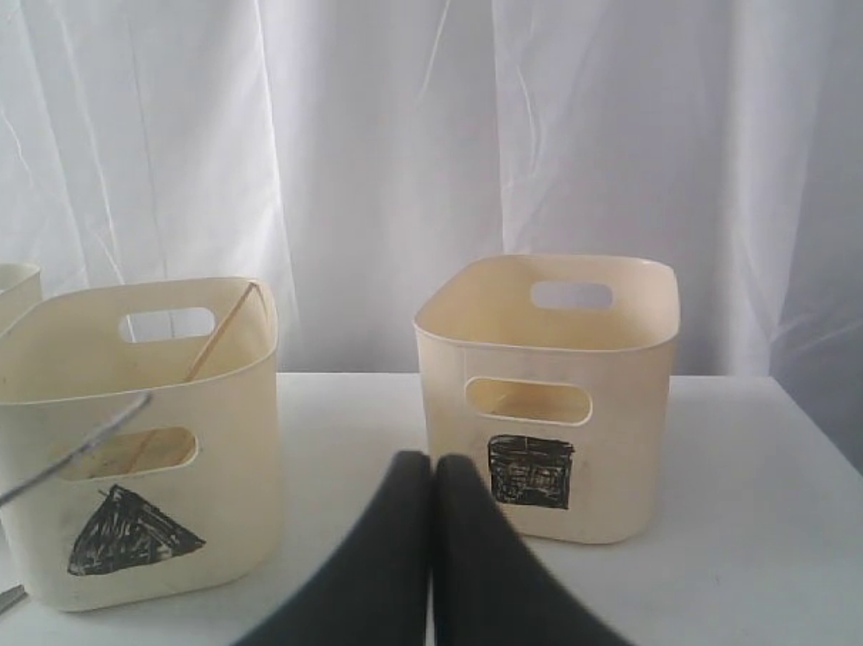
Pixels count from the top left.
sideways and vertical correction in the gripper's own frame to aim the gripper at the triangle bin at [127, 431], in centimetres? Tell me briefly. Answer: Move the gripper 16.4 cm left and 12.3 cm down.
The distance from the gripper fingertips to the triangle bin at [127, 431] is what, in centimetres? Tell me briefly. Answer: About 31.6 cm from the triangle bin at [127, 431].
